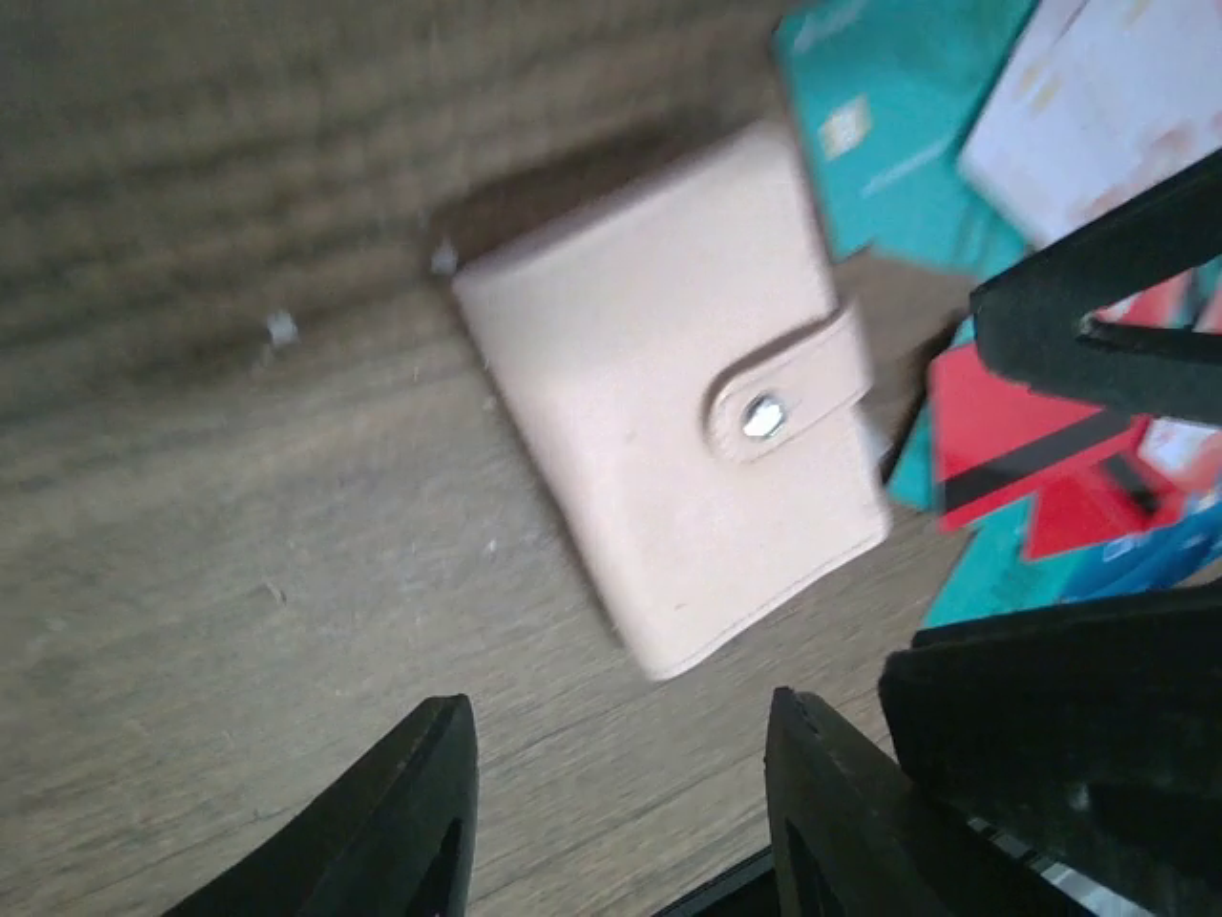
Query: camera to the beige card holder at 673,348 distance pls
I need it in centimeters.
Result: about 15.2 centimeters
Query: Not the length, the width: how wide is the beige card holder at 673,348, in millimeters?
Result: about 79 millimeters
